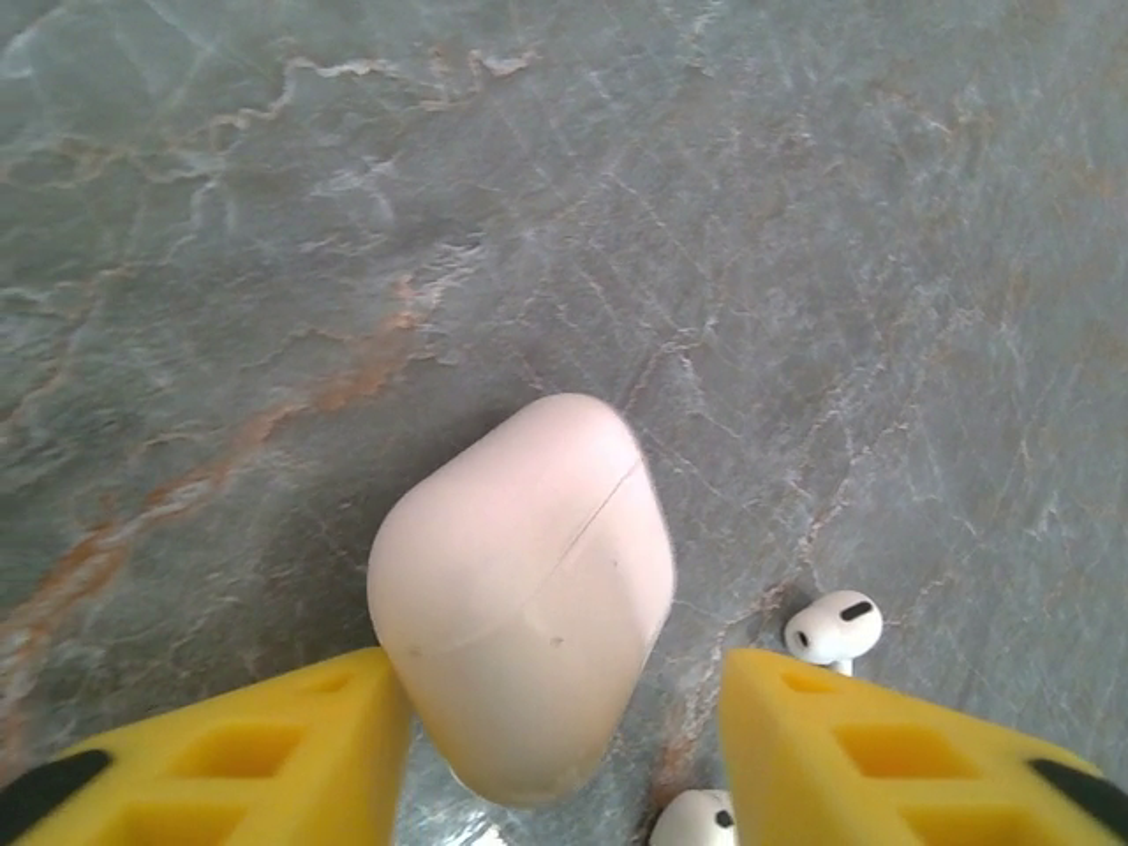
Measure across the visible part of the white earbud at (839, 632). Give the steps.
Real size ≈ 1.6 cm
Edges: (807, 608), (865, 652)
Size in pixels = √((865 - 807)² + (652 - 608)²) = 73 px
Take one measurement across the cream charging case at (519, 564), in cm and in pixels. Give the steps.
Real size ≈ 4.3 cm
Edges: (463, 453), (609, 738)
Size in pixels = √((609 - 463)² + (738 - 453)²) = 320 px
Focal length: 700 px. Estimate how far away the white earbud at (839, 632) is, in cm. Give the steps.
Depth = focal length · real size / size in pixels = 700 · 1.6 / 73 = 15.3 cm
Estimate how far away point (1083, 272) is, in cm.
30.7
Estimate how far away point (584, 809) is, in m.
0.126
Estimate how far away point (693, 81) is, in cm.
16.1
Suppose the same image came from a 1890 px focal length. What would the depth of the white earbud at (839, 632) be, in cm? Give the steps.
Depth = focal length · real size / size in pixels = 1890 · 1.6 / 73 = 41.4 cm
